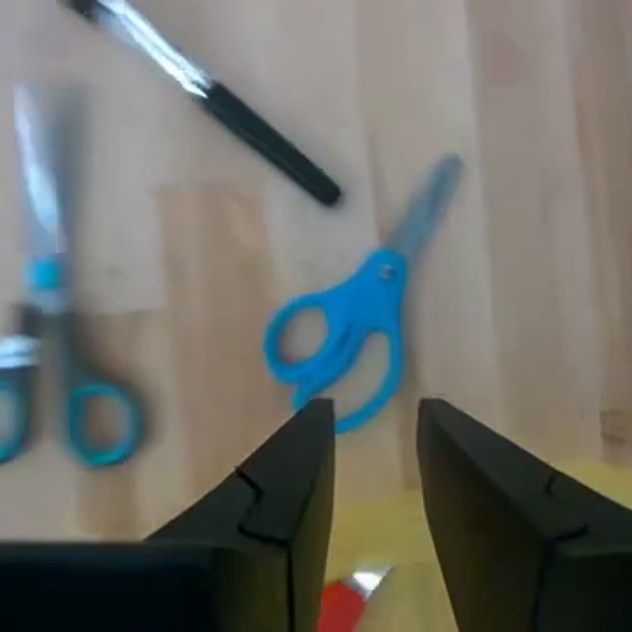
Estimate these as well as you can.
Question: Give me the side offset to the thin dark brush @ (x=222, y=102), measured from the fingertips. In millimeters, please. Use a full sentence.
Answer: Seen from the wrist camera, the thin dark brush @ (x=222, y=102) is offset from the fingertips by 51 mm left.

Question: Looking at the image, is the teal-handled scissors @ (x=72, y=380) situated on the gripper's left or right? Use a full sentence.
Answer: Horizontally, the teal-handled scissors @ (x=72, y=380) is offset from the gripper to the left.

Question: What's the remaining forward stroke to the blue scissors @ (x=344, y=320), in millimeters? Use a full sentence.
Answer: Projected onto the approach axis, the distance from the fingertips to the blue scissors @ (x=344, y=320) comes to 121 mm.

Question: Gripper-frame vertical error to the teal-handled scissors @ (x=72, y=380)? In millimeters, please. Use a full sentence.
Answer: The up/down move of the end effector in its own frame that lines it up with the teal-handled scissors @ (x=72, y=380) is 42 mm down.

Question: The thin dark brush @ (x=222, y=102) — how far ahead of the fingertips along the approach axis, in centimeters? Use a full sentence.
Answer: The thin dark brush @ (x=222, y=102) lies ahead of the gripper tips, along the gripper axis, by 14 cm.

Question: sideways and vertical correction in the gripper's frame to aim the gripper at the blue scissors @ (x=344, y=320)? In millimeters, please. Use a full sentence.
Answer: Aligning the claw with the blue scissors @ (x=344, y=320) in the gripper's frame takes 4 mm left and 23 mm down.

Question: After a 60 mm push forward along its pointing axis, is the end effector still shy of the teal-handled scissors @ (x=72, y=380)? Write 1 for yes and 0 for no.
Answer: 1

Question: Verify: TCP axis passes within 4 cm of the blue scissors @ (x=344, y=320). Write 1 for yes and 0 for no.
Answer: 1

